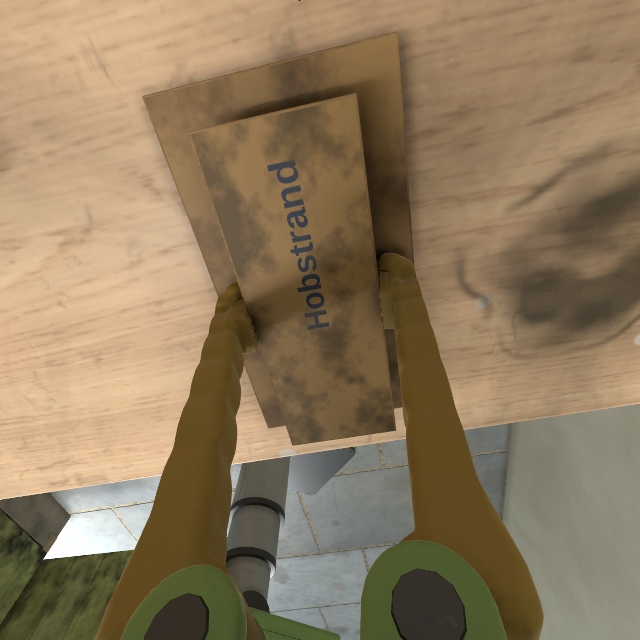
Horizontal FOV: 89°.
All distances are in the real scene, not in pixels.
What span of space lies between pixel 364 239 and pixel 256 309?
5.6 cm

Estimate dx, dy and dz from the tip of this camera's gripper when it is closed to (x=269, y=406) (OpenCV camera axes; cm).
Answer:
(-3.2, 7.4, 4.8)

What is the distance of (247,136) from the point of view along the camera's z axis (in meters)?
0.114

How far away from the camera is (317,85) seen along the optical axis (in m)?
0.138

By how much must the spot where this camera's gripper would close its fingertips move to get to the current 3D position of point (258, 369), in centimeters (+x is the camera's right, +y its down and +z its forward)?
(-3.7, 4.7, 3.4)

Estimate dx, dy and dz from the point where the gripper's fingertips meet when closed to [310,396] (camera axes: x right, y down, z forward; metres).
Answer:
(-0.003, 0.055, -0.003)

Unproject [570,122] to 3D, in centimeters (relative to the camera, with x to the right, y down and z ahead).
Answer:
(12.7, -10.0, 16.4)

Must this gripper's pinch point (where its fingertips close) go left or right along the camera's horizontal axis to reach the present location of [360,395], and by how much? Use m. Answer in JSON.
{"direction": "right", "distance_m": 0.023}

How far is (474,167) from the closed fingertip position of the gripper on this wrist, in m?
0.107

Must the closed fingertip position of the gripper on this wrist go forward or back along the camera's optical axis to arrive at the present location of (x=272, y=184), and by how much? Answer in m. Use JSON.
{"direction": "back", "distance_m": 0.051}

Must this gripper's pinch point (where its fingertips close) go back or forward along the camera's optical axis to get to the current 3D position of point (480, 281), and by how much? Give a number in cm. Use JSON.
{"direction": "forward", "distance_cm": 3.1}

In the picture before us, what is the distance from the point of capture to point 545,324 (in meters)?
0.219

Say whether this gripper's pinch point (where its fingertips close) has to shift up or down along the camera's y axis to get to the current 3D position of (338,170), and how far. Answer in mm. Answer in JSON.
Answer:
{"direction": "up", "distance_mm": 40}

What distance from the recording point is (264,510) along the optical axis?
90.5cm

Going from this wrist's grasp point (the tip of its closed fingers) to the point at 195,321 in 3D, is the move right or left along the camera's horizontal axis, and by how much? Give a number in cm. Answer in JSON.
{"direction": "left", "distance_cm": 8.0}

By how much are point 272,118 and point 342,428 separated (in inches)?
5.90

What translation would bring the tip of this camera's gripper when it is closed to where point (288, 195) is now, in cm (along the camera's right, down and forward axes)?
(-1.0, -3.2, -4.9)

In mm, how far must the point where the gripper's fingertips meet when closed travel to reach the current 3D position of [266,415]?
103

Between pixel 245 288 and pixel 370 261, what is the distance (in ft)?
0.180

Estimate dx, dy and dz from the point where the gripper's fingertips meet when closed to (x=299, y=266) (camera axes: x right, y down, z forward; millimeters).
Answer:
(-7, -7, -36)
